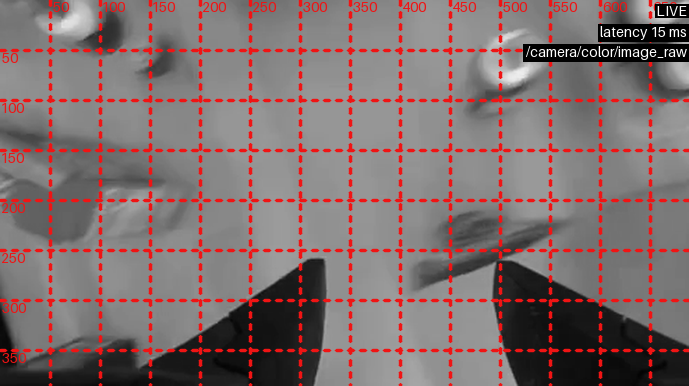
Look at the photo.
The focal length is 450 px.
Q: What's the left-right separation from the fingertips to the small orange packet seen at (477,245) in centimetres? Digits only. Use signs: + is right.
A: 4.6
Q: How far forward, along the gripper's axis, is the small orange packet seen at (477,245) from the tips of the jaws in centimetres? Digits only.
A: 12.3
